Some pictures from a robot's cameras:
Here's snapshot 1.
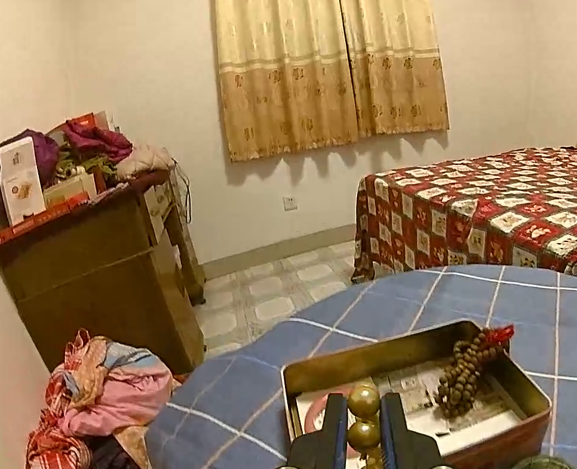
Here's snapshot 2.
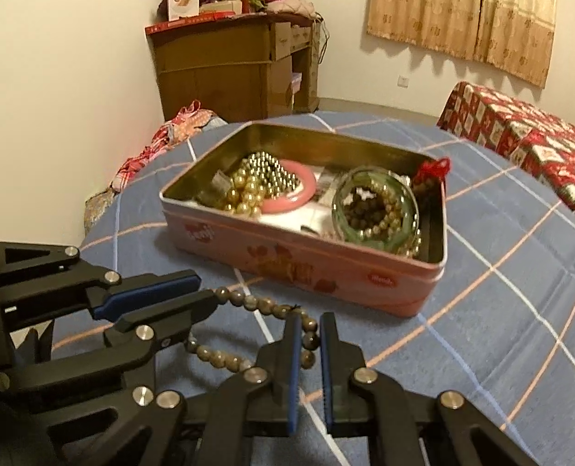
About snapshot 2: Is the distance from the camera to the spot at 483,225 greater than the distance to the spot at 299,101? no
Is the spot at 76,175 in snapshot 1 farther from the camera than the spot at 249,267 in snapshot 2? yes
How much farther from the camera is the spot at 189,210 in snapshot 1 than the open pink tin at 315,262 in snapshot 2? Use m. 2.13
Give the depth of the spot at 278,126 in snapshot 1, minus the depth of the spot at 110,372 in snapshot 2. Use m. 2.17
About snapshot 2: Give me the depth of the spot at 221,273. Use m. 0.20
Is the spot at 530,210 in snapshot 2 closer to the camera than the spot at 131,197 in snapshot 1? yes
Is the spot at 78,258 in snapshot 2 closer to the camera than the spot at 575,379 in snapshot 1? yes
